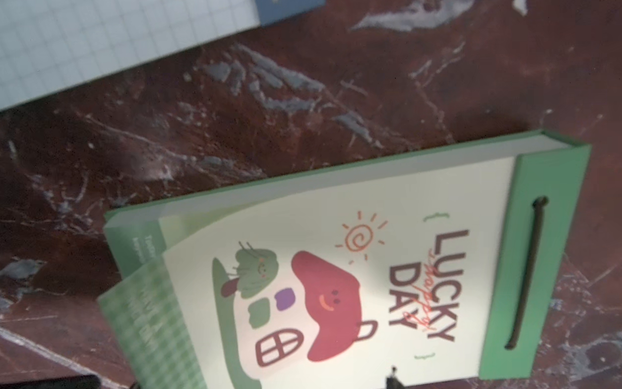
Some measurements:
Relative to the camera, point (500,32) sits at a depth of 11 cm.
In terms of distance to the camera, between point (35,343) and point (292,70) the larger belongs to point (35,343).
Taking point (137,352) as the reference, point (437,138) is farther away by 4 cm.
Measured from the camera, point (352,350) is 13 cm away.
